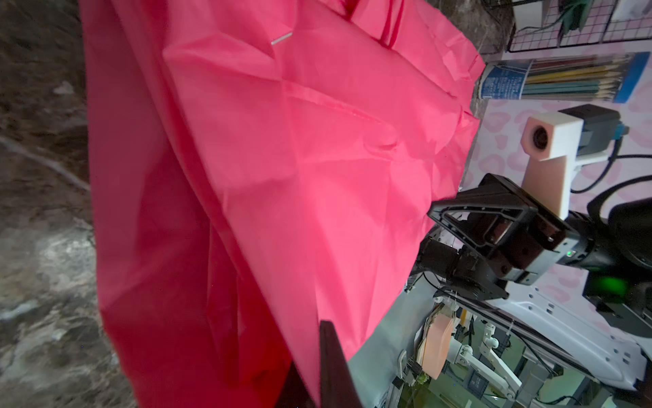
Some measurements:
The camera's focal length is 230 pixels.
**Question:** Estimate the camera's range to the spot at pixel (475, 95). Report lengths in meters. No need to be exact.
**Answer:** 0.48 m

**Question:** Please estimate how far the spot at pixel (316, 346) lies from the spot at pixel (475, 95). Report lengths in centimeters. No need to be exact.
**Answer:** 58 cm

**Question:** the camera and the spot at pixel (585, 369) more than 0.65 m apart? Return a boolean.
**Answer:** false

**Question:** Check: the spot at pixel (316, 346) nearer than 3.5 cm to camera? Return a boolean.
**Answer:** false

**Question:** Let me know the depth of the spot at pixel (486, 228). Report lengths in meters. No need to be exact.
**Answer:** 0.23 m

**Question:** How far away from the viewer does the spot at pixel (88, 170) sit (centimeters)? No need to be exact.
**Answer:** 11 cm

